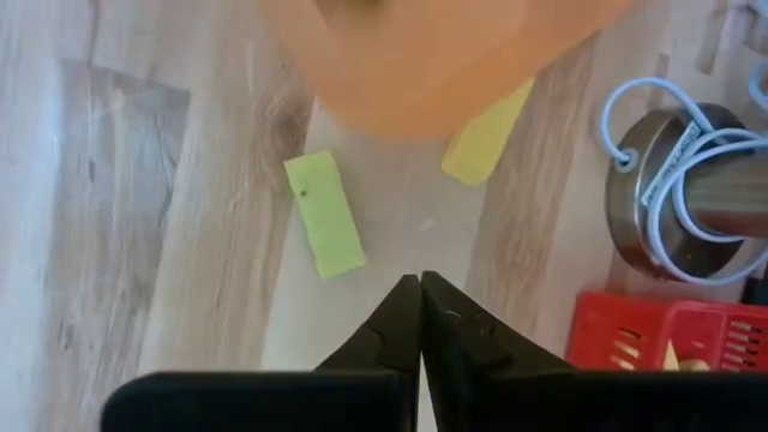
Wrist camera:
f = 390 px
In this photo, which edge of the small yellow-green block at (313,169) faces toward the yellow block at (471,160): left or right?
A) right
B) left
A
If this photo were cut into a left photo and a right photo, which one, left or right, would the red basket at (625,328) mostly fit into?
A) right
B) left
A
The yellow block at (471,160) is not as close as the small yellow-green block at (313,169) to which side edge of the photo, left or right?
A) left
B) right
A
